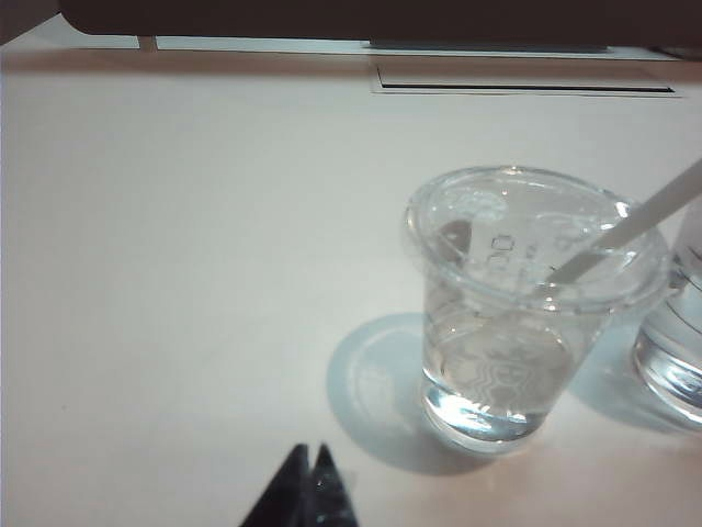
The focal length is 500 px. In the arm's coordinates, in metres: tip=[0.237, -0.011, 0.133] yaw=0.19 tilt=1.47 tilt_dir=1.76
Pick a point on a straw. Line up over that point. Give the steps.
Straw: at (647, 213)
Where the gripper would land: below the image
Gap right in the image ≈ 0.106 m
Gap up in the image ≈ 0.094 m
Image right, in the arm's axes = (cos(yaw), sin(yaw)) = (cos(0.19), sin(0.19)) = (0.982, 0.189)
Image up, in the arm's axes = (-sin(yaw), cos(yaw)) = (-0.189, 0.982)
Move = gap right × image right + gap up × image up = 0.106 × (0.982, 0.189) + 0.094 × (-0.189, 0.982) = (0.086, 0.112) m
Target = tip + move = (0.237, -0.011) + (0.086, 0.112) = (0.323, 0.101) m
Distance to move = √(0.086² + 0.112²) = 0.141 m
Already lined up (within 0.02 m)? 0.141 ≥ 0.02, so no
